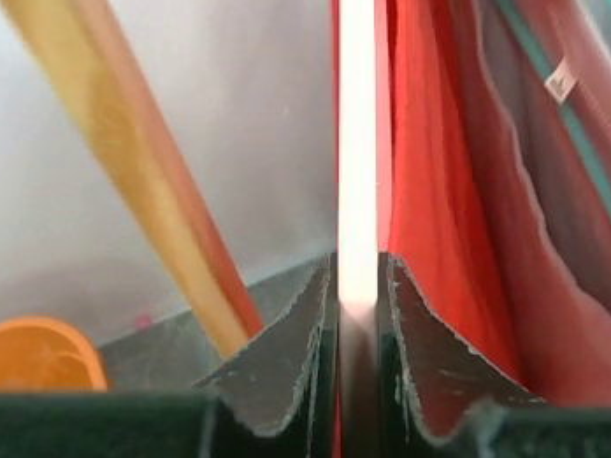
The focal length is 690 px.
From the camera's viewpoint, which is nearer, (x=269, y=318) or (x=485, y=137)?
(x=485, y=137)

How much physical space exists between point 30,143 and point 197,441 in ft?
1.76

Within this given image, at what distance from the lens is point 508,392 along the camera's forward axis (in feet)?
0.26

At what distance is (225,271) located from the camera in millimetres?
301

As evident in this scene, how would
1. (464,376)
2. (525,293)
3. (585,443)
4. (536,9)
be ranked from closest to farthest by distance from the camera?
(585,443) < (464,376) < (536,9) < (525,293)

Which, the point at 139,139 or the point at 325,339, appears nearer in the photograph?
the point at 325,339

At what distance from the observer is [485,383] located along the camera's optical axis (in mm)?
82

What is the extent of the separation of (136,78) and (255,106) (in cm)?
35.4

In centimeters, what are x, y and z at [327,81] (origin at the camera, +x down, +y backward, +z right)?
(-12.4, -57.4, 1.9)

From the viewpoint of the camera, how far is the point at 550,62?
25.9 cm

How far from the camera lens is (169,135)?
9.93 inches

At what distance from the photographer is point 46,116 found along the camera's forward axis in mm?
514

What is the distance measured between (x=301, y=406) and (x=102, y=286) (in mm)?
633

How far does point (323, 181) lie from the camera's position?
0.67 meters

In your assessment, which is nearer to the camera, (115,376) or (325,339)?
(325,339)

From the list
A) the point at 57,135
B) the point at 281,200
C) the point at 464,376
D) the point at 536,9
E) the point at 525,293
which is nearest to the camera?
the point at 464,376

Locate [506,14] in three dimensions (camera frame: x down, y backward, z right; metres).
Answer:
(-0.092, -0.283, 0.086)

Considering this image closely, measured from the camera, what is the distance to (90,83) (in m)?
0.19

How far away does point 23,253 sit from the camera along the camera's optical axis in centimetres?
61.3

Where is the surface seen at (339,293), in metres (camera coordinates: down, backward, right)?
(0.011, -0.119, 0.006)

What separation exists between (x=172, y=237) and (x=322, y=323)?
5.97 inches

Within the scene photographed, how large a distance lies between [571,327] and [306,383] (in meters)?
0.23

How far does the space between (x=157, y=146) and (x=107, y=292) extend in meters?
0.49
